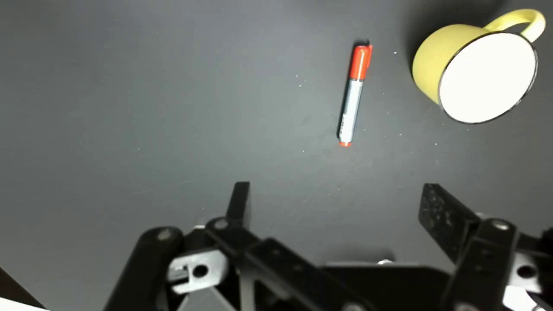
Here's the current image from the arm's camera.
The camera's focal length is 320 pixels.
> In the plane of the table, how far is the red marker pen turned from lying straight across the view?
Roughly 85°.
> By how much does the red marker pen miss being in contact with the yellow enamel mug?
Roughly 5.1 cm.
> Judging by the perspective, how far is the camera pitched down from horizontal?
Roughly 59°.
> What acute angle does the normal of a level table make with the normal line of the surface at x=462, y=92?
Roughly 1°.
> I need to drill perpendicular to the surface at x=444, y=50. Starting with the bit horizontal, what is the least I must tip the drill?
Roughly 5°.
